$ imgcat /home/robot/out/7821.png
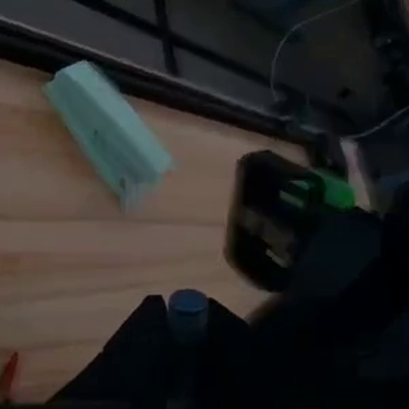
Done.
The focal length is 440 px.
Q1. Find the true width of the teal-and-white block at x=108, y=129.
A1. Approximately 5.6 cm.

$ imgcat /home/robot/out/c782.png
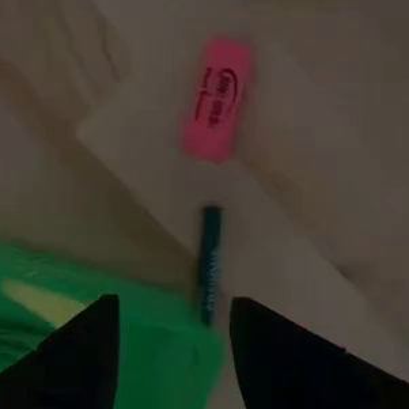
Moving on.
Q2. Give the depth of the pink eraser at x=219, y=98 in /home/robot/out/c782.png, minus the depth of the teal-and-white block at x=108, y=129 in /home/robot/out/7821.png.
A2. -15.3 cm.

